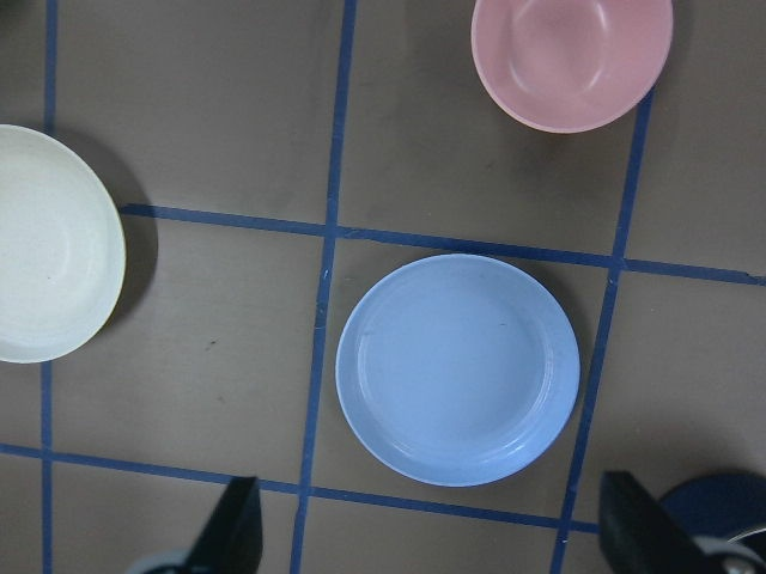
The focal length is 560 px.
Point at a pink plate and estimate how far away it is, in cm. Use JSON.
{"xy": [565, 65], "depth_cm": 42.5}
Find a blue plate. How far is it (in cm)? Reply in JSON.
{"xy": [459, 361], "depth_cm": 47.9}
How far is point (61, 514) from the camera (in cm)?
53.4
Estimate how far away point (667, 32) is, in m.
0.376
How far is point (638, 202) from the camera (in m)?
0.449
